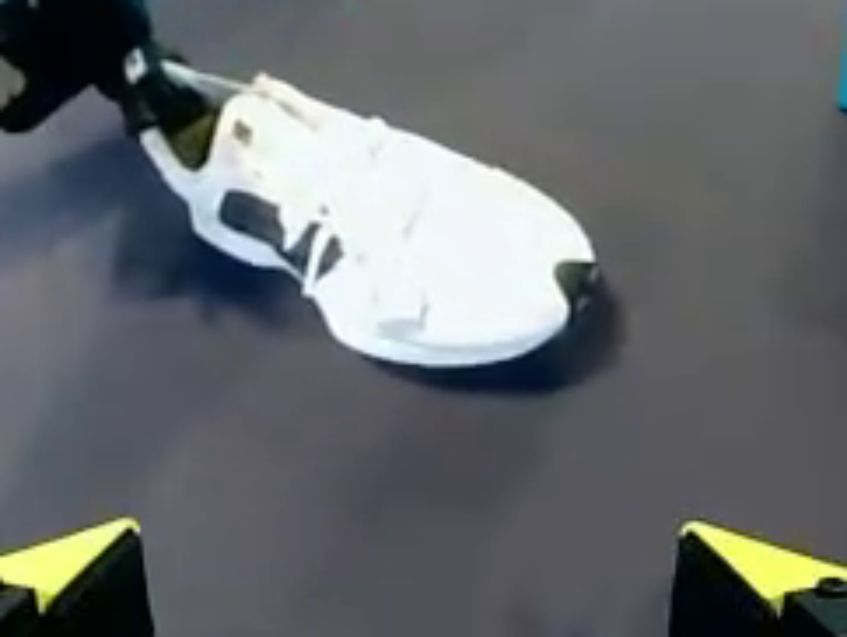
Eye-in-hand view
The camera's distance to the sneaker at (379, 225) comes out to 14.8 inches.
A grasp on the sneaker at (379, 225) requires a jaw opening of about 4.4 inches.
